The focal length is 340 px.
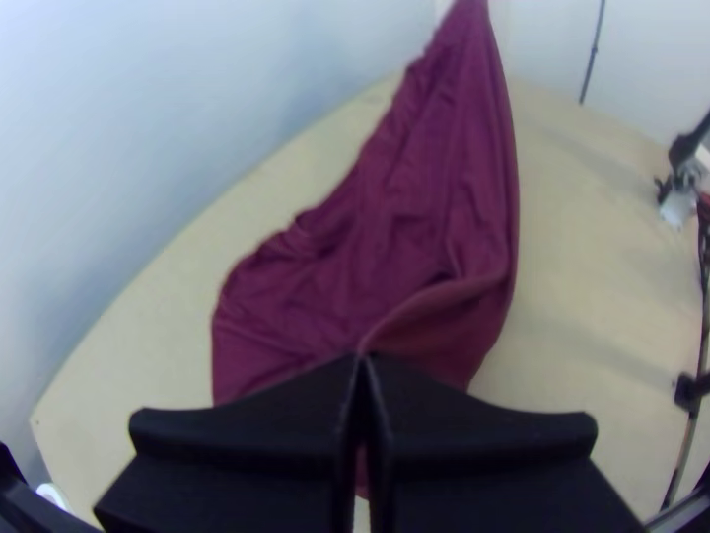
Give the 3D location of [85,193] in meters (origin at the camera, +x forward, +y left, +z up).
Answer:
(0.421, 0.444, 0.121)

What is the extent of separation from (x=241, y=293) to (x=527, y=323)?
0.34 m

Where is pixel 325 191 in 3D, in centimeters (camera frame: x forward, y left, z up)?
(50.3, 4.4, 11.2)

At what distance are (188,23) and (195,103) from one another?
0.15m

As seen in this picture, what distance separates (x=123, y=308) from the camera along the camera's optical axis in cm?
42.2

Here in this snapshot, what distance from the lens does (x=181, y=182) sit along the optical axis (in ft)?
1.90

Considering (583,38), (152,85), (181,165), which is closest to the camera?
(152,85)

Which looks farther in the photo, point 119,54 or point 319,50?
point 319,50

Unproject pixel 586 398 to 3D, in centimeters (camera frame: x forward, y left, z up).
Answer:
(28.1, -24.6, -13.9)

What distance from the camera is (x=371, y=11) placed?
2.355 feet

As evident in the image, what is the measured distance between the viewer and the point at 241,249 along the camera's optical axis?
45.6 centimetres

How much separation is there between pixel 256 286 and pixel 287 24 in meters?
0.55

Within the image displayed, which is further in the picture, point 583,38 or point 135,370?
point 583,38

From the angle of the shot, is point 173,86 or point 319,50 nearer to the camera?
point 173,86

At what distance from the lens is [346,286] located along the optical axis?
391mm

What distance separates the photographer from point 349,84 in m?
0.82

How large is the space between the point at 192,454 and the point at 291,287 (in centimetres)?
36.2

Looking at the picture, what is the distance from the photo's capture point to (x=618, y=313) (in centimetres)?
32.8

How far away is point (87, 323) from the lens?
1.649ft

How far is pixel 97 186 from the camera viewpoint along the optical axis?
434 millimetres

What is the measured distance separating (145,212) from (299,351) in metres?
0.43

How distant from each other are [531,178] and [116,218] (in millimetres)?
702

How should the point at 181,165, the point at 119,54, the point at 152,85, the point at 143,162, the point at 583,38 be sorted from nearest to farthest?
the point at 119,54
the point at 152,85
the point at 143,162
the point at 181,165
the point at 583,38
